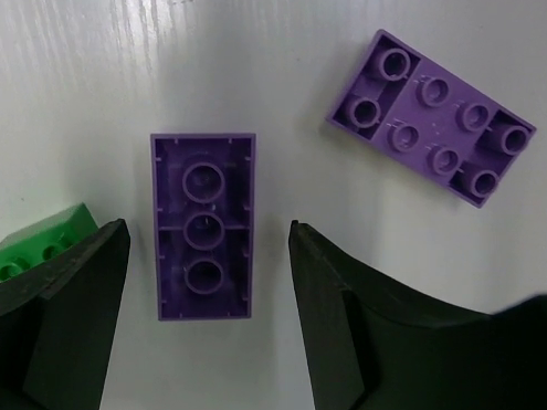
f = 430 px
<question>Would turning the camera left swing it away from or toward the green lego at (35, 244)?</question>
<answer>toward</answer>
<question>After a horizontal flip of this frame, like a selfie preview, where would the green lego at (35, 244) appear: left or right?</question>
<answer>right</answer>
